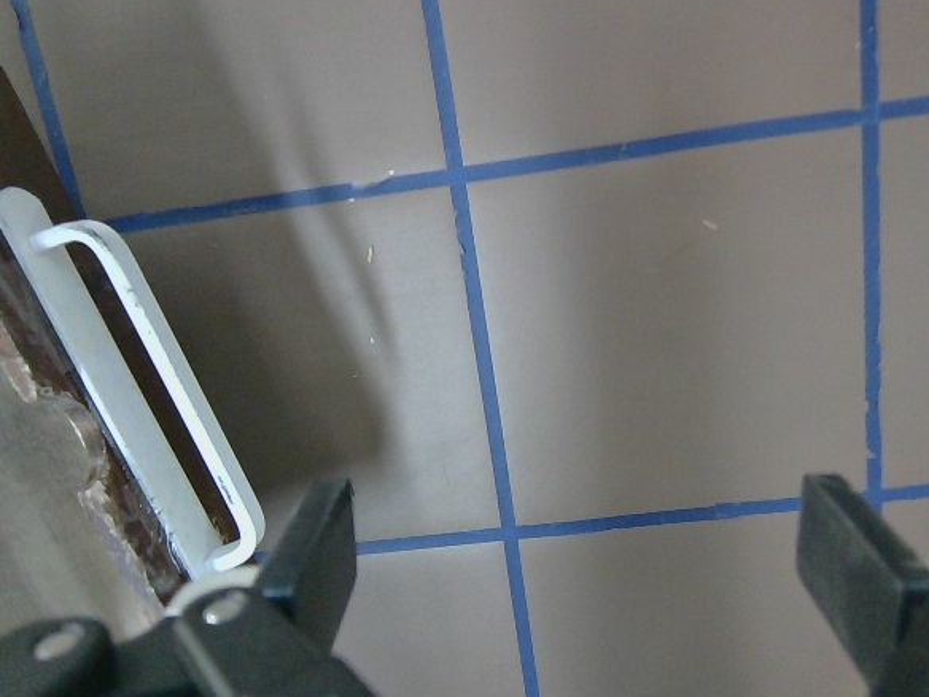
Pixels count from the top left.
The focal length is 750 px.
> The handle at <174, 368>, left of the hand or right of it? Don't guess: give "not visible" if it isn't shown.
left
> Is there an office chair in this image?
no
